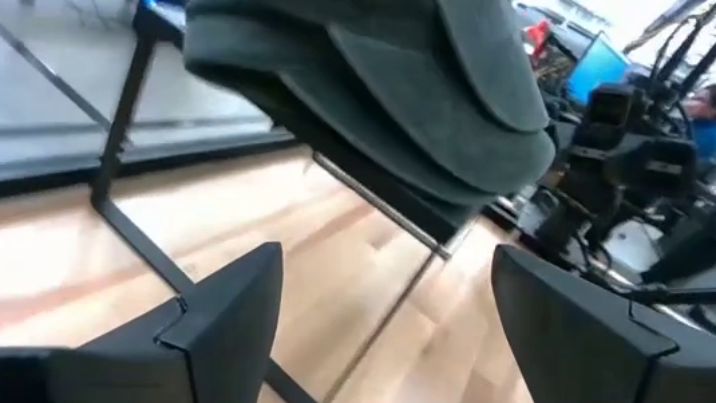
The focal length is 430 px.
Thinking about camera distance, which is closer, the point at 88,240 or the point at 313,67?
the point at 313,67

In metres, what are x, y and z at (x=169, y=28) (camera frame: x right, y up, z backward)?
(-0.109, 0.100, -0.245)

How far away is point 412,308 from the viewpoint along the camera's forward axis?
384 mm

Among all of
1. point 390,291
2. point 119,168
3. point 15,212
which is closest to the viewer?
point 15,212

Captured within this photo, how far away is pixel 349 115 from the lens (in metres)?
0.207

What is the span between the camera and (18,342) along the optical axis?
20.2cm

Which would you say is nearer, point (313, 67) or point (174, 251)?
point (313, 67)

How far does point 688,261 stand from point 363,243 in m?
0.547

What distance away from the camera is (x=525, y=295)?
90 millimetres

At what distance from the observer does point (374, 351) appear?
317mm

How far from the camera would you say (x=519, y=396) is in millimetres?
356

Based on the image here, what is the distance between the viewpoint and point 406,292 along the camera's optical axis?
399 mm

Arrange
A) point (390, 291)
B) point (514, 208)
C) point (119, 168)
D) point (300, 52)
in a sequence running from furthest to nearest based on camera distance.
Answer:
1. point (514, 208)
2. point (390, 291)
3. point (119, 168)
4. point (300, 52)

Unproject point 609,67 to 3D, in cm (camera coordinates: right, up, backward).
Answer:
(154.8, 82.5, -267.3)

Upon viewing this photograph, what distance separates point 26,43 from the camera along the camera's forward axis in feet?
6.565

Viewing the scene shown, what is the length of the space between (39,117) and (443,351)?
6.109 ft

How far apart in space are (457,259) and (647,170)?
23.2 cm

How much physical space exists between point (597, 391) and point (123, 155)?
35.7 centimetres

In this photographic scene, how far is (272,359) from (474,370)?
17.7cm

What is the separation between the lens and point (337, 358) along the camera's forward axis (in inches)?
11.61

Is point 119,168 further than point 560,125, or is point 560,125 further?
point 560,125

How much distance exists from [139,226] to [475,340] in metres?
0.294

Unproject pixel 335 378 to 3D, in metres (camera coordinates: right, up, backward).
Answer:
(-0.015, -0.114, -0.280)
